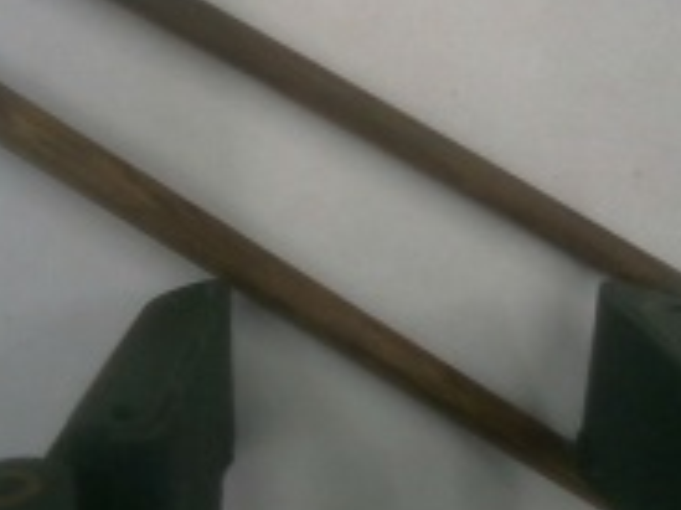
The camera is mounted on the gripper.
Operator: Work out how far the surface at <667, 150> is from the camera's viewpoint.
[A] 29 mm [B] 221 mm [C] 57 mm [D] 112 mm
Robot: [D] 112 mm
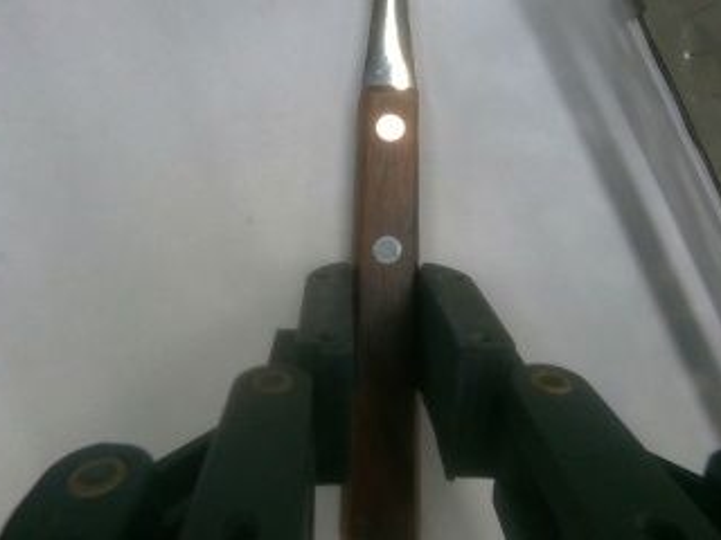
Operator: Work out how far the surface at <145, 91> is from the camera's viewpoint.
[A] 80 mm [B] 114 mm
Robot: [B] 114 mm
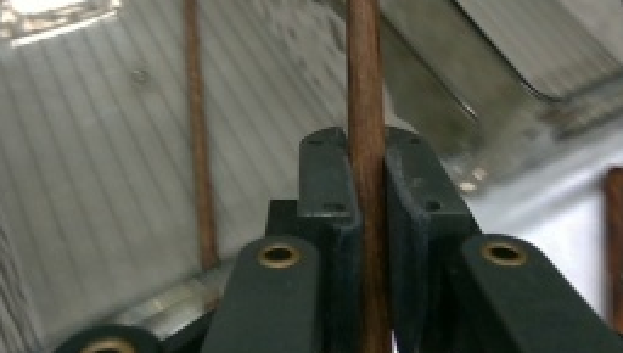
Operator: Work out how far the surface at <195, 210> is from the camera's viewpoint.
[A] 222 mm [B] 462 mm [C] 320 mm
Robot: [A] 222 mm
